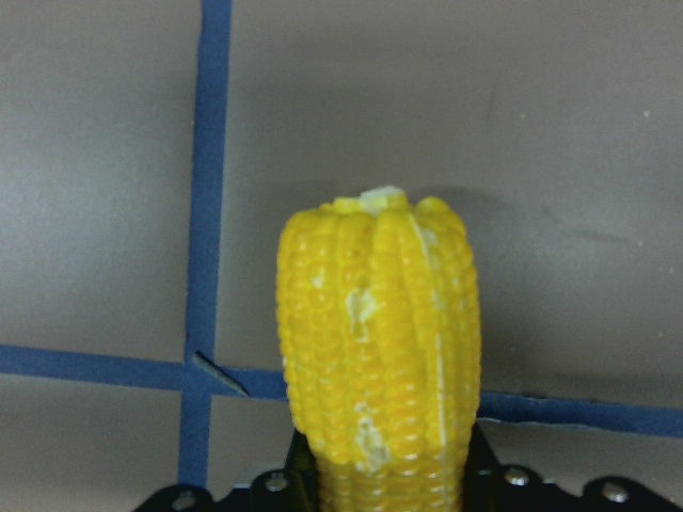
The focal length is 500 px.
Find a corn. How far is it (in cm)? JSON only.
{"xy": [378, 296], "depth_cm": 11.5}
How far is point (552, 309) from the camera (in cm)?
17.3
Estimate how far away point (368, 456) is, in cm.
12.1
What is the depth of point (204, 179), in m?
0.17
